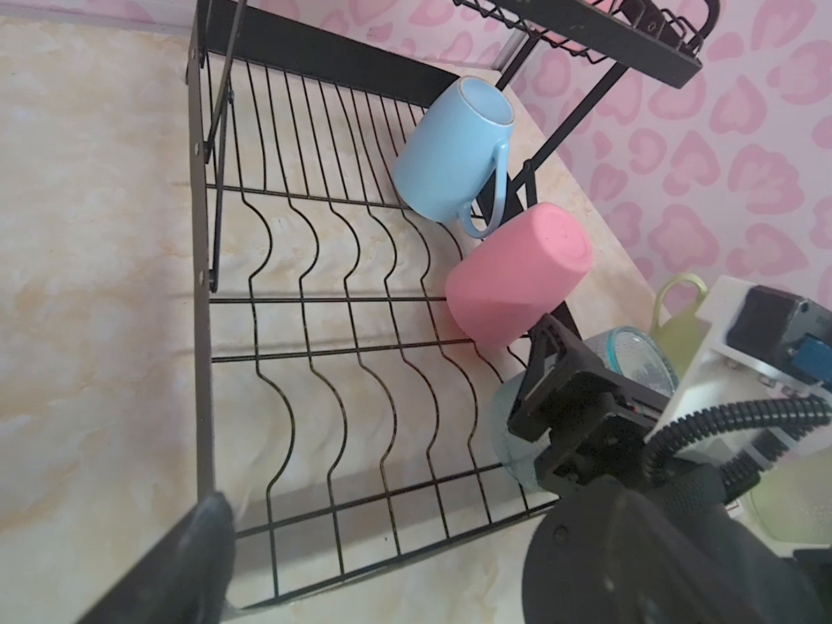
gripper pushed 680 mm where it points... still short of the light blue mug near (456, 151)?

no

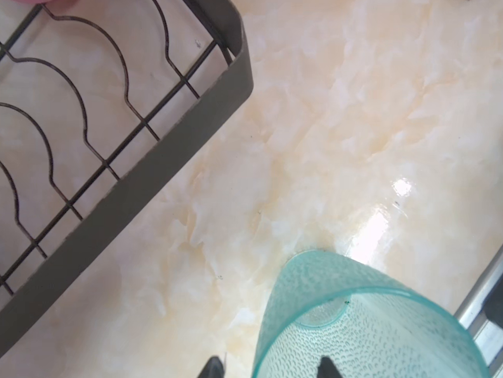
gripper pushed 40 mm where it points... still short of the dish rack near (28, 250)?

yes

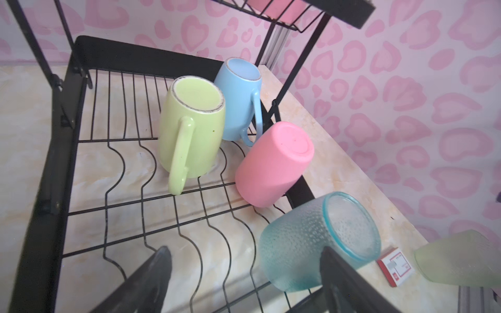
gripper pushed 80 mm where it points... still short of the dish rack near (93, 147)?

yes

